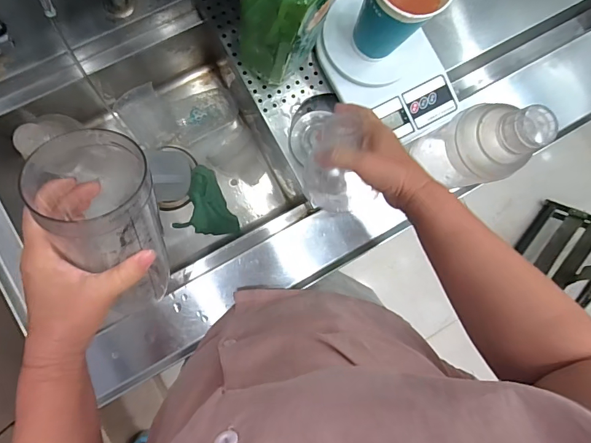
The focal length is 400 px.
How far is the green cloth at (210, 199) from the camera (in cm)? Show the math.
Edge pixels: (204, 165), (204, 234)
Actual size ≈ 12.1 cm
Size in pixels = 234 - 165 = 69 px
Depth = focal length × actual size / size in pixels = 400 × 12.1 / 69 = 70.1 cm
